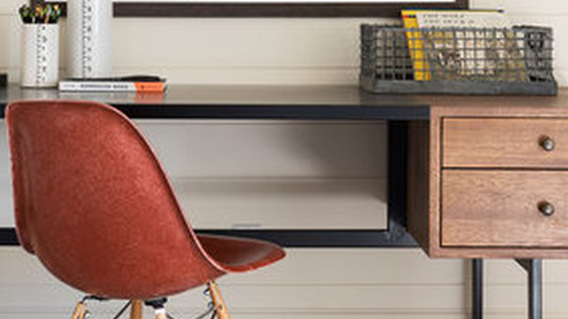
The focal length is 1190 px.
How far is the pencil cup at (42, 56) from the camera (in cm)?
261.7
